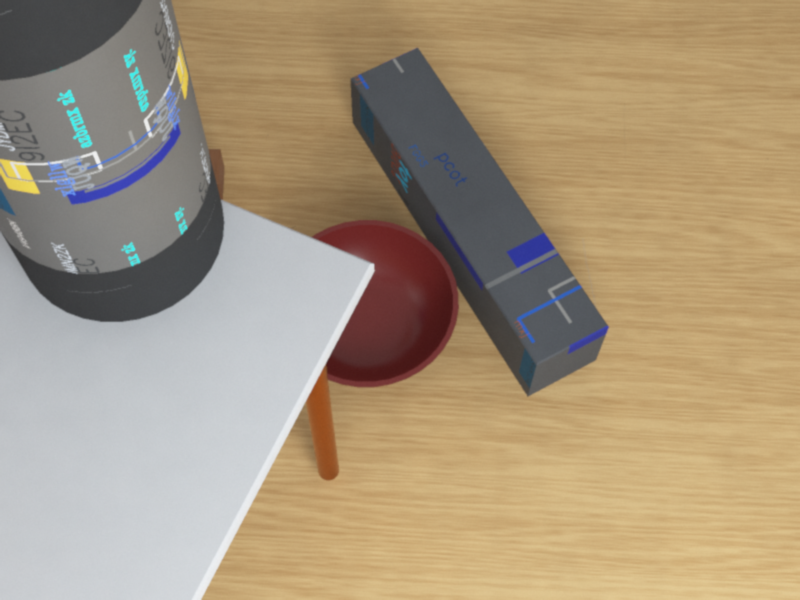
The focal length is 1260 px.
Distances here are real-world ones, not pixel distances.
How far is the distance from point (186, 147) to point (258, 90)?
1.181 ft

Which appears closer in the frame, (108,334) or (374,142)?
(108,334)

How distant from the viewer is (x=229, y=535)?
0.420 meters

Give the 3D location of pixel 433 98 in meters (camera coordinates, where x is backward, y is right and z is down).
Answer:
(-0.688, 0.018, -0.110)

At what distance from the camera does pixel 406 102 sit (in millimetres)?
687

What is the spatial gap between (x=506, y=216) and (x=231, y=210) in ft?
0.726

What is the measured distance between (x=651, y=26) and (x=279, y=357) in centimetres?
41.9

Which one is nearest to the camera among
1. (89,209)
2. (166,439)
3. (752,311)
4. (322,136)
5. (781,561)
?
(89,209)

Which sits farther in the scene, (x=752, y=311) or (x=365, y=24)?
(x=365, y=24)

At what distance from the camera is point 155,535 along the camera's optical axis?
419mm

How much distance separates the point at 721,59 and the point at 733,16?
0.034 metres

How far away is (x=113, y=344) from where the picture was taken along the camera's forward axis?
44.8 cm

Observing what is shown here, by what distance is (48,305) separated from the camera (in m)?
0.454

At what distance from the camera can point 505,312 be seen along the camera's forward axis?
2.082 feet

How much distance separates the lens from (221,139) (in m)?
0.730

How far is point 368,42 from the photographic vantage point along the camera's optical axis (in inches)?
29.91

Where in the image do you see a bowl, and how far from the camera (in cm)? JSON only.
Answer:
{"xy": [392, 305], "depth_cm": 68.2}

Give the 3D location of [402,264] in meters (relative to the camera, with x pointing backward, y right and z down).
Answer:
(-0.684, 0.001, -0.019)
